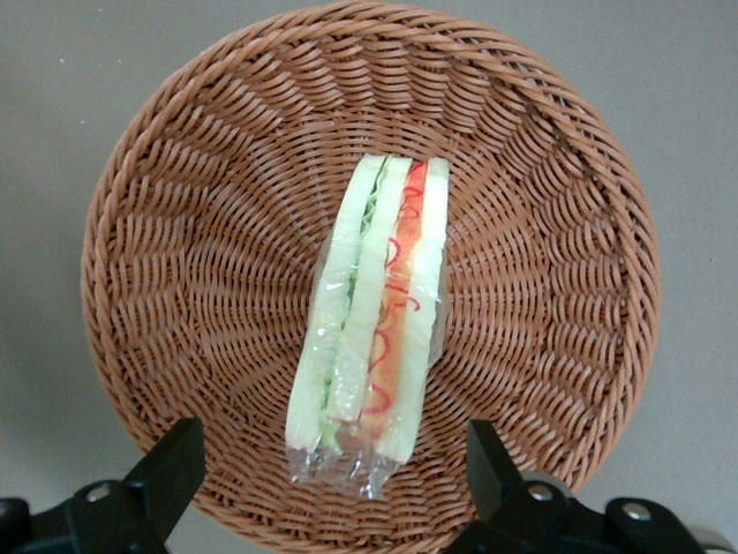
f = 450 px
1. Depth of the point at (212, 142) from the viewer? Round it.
That's 24 centimetres.
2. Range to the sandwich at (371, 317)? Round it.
It's roughly 17 centimetres from the lens.
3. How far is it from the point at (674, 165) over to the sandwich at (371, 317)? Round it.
It's about 21 centimetres.
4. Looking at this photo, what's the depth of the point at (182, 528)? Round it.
Roughly 32 centimetres from the viewpoint.
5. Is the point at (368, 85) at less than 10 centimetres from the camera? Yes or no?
No.
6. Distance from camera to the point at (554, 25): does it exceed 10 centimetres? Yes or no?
Yes.
